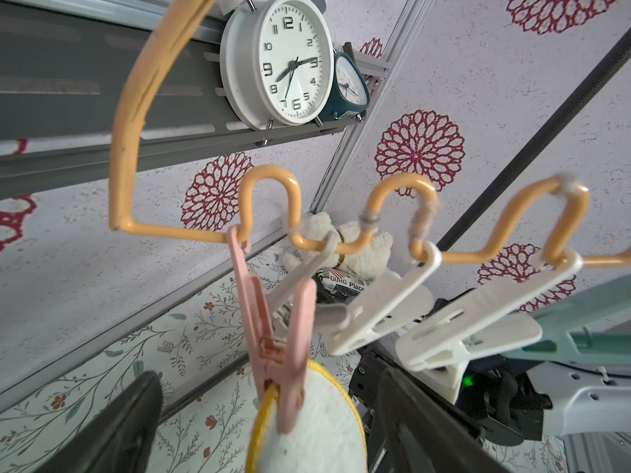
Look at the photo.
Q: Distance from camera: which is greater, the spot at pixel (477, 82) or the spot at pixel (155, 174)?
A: spot at pixel (477, 82)
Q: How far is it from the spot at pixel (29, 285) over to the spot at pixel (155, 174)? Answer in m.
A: 0.180
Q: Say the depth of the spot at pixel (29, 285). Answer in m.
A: 0.251
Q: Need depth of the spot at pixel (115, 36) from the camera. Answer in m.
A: 0.177
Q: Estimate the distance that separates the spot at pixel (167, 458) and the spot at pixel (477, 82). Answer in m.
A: 0.807
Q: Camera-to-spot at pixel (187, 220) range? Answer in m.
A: 0.401
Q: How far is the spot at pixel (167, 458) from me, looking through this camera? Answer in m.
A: 0.077
